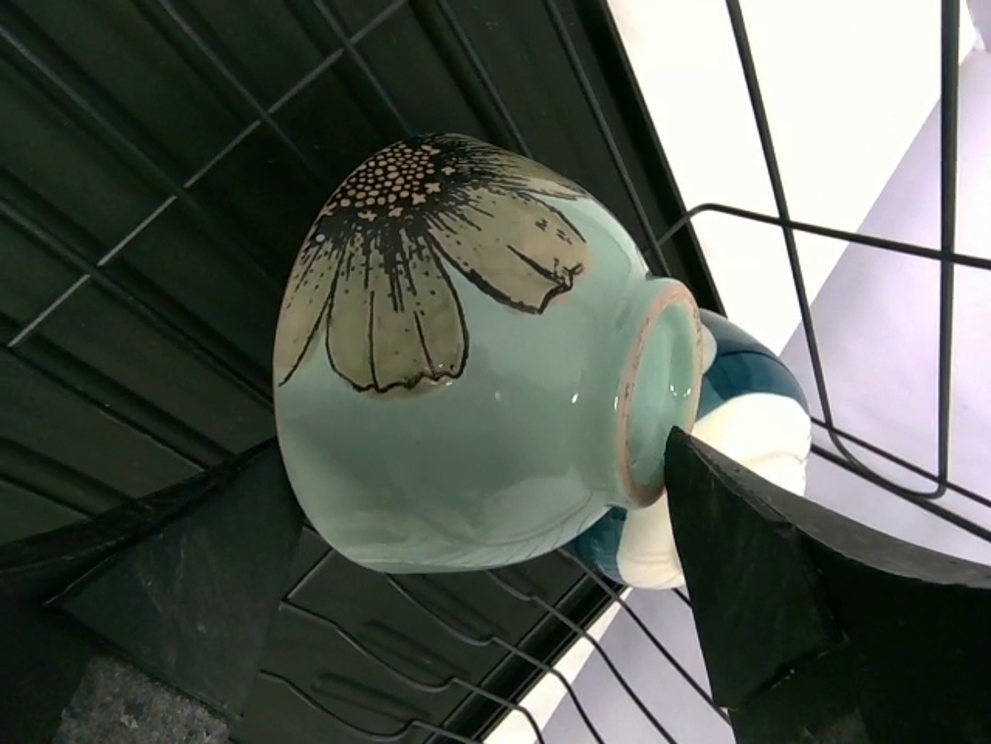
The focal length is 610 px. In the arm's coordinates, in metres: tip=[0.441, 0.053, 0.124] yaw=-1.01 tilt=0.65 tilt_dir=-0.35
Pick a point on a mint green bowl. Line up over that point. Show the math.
Mint green bowl: at (466, 357)
Spot straight below the gripper: (485, 444)
Offset right in the picture ≈ -0.016 m
Offset up in the picture ≈ 0.040 m
Picture right, in the arm's axes = (cos(yaw), sin(yaw)) = (cos(-1.01), sin(-1.01)) = (0.532, -0.847)
Picture up, in the arm's axes = (-sin(yaw), cos(yaw)) = (0.847, 0.532)
Move = offset right * picture right + offset up * picture up = -0.016 * (0.532, -0.847) + 0.040 * (0.847, 0.532) = (0.025, 0.035) m
Target = tip + move = (0.441, 0.053) + (0.025, 0.035) = (0.466, 0.088) m
Distance to move = sqrt(0.025^2 + 0.035^2) = 0.043 m
Lined up already (within 0.02 m)? 0.043 >= 0.02, so no
